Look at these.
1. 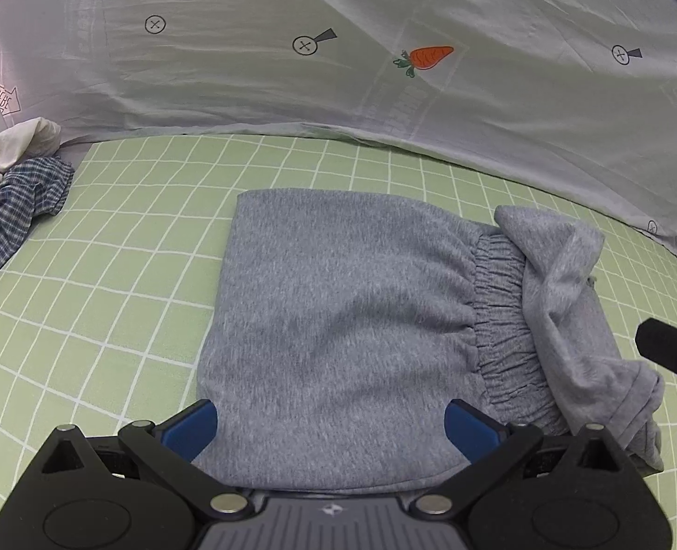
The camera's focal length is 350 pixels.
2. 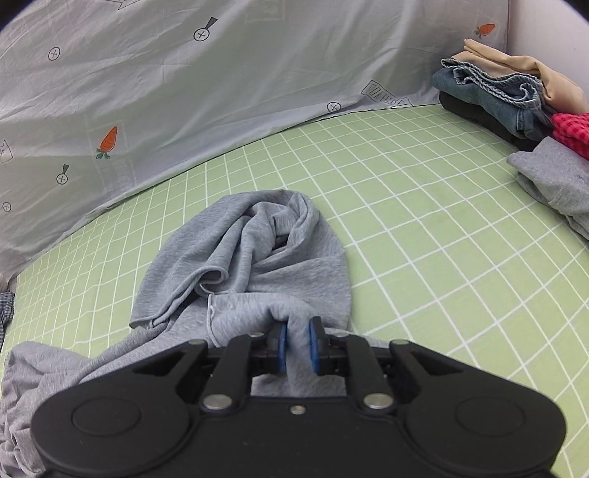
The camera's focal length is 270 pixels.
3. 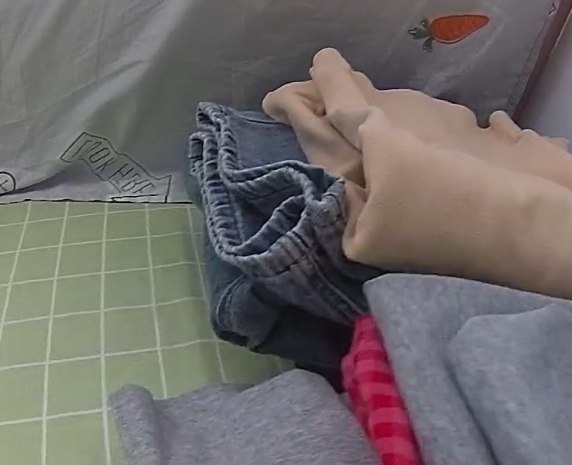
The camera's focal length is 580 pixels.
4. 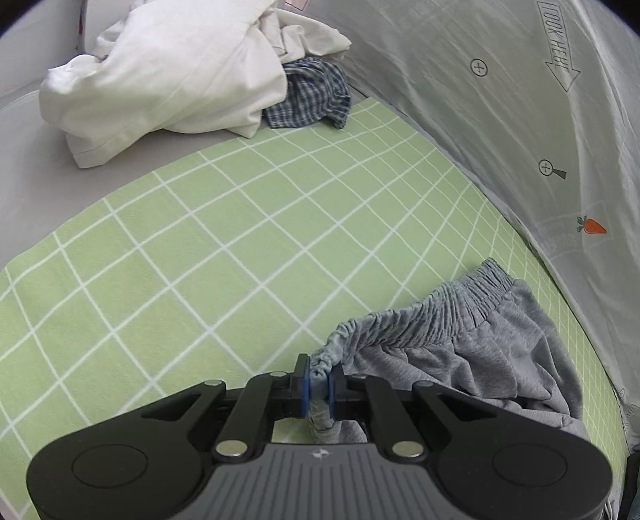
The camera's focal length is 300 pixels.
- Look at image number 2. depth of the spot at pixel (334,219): 30.7 cm
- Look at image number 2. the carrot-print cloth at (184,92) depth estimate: 40.7 cm
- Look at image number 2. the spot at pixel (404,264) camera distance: 24.8 cm
